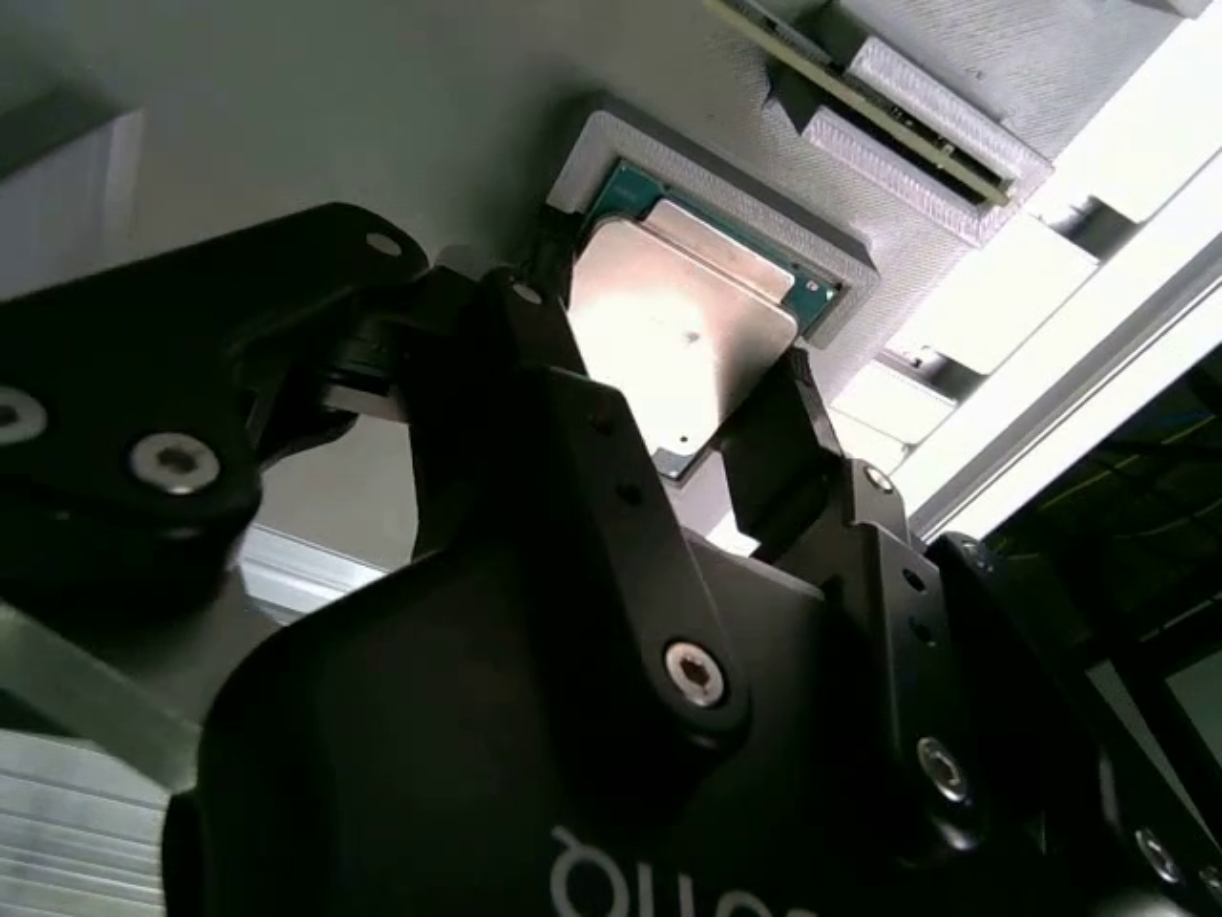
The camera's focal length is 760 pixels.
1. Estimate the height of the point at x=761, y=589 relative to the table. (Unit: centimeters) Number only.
7.5
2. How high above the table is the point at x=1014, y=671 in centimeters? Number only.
7.7
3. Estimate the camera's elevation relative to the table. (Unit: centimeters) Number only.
13.6
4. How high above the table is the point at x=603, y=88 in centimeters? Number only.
0.0
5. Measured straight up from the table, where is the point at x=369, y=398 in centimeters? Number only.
4.9
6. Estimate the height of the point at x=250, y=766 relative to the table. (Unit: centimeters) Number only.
10.8
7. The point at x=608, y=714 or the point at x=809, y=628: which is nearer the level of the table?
point at x=809, y=628
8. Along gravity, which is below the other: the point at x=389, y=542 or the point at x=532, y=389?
point at x=389, y=542
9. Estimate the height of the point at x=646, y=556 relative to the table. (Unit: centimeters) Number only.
8.4
